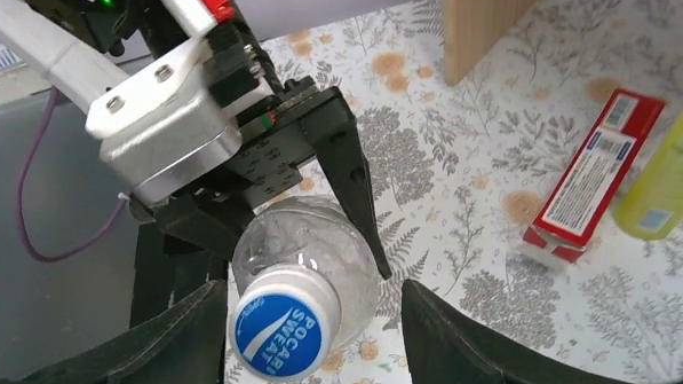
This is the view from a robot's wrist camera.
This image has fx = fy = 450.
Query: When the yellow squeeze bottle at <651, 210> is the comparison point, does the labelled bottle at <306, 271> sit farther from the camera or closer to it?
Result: closer
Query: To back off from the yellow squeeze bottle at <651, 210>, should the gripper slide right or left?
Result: left
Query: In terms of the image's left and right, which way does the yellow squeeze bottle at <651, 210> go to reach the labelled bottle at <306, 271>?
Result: left
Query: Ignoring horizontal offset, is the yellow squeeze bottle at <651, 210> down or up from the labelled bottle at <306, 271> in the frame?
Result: up
